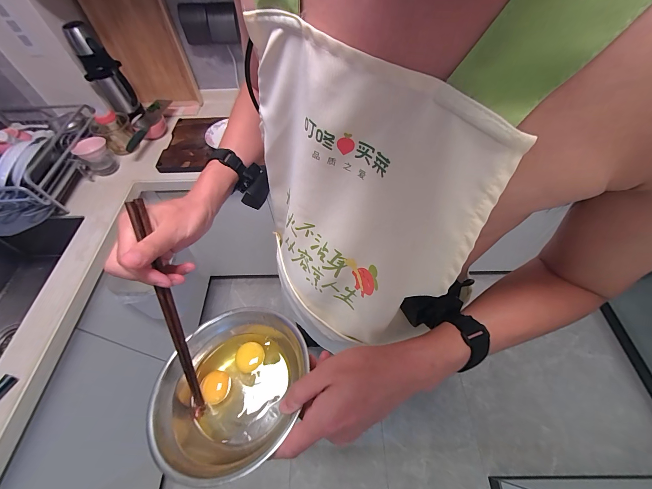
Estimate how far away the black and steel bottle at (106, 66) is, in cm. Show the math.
Edge pixels: (64, 24), (139, 115)
Actual size ~ 39.5 cm
Size in the image = sqrt((139 - 64)**2 + (115 - 24)**2) = 118 px
Focal length ~ 280 px
Depth = focal length * actual size / size in the image = 280 * 39.5 / 118 = 93.7 cm
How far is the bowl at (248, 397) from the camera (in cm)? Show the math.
Edge pixels: (230, 310), (230, 481)
Actual size ~ 19.3 cm
Size in the image = 481 - 310 = 171 px
Depth = focal length * actual size / size in the image = 280 * 19.3 / 171 = 31.6 cm
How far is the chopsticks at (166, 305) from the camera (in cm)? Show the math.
Edge pixels: (133, 200), (202, 409)
Actual size ~ 24.2 cm
Size in the image = sqrt((202 - 133)**2 + (409 - 200)**2) = 220 px
Depth = focal length * actual size / size in the image = 280 * 24.2 / 220 = 30.8 cm
